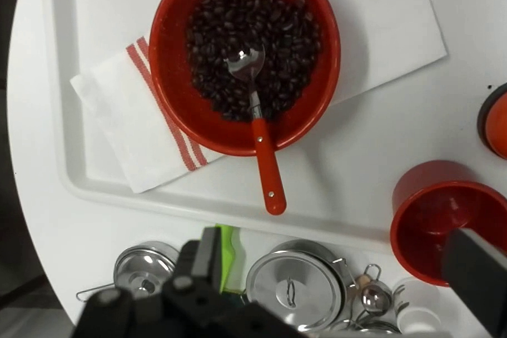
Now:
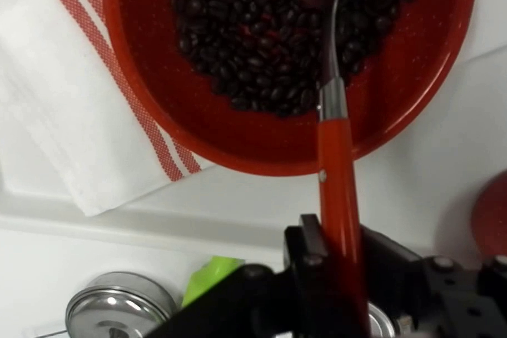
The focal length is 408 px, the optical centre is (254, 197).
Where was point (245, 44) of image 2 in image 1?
[232, 81]
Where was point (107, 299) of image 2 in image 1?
[144, 257]
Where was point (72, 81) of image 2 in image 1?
[133, 104]
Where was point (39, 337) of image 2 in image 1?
[94, 288]
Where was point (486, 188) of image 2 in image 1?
[398, 179]
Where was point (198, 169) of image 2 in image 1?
[205, 163]
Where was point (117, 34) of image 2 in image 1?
[155, 73]
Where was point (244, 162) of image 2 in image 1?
[224, 147]
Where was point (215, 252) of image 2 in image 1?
[215, 221]
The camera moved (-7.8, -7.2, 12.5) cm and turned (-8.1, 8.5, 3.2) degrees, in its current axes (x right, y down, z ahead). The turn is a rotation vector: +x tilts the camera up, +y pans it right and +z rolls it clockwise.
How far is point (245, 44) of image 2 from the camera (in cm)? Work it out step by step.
In image 1: (232, 81)
Lens distortion: small
With the camera's turn undone = (232, 81) rotated by (8.1, -8.5, -3.2) degrees = (159, 16)
Disparity in x = 159 − 245 = -86 px
Pixels from centre = 159 − 254 = -95 px
Depth = (focal length × move right − pixels from centre × move ahead) / disparity = (408 × (-7.8) − (-95) × 12.5) / (-86) = (-3182.4 − (-1187.5)) / (-86) = -1994.9 / (-86) = 23.2 cm
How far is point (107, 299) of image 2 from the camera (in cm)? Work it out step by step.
In image 1: (144, 257)
Lens distortion: small
With the camera's turn undone = (144, 257) rotated by (8.1, -8.5, -3.2) degrees = (80, 208)
Disparity in y = 208 − 299 = -91 px
Pixels from centre = 208 − 197 = 11 px
Depth = (focal length × move down − pixels from centre × move ahead) / disparity = (408 × (-7.2) − 11 × 12.5) / (-91) = (-2937.6 − 137.5) / (-91) = -3075.1 / (-91) = 33.8 cm
